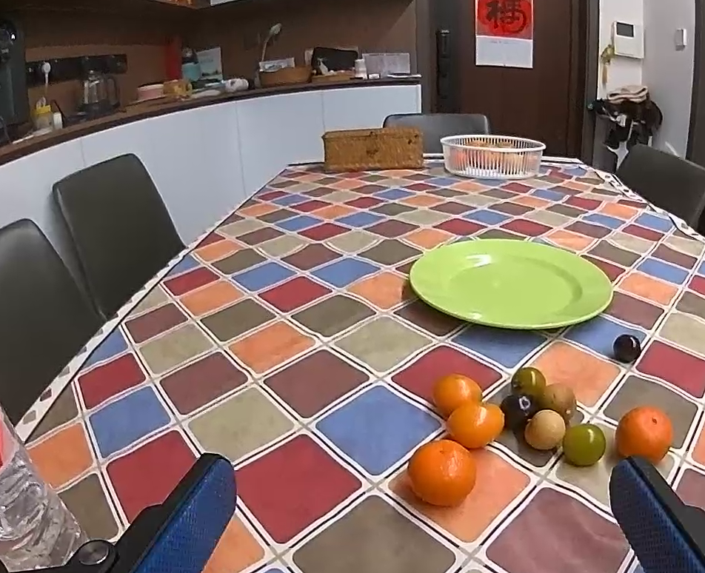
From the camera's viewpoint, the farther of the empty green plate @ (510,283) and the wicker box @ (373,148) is the wicker box.
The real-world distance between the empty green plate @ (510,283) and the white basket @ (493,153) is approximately 611 millimeters.
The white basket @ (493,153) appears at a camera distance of 995 millimeters.
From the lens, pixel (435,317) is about 444 millimeters away.
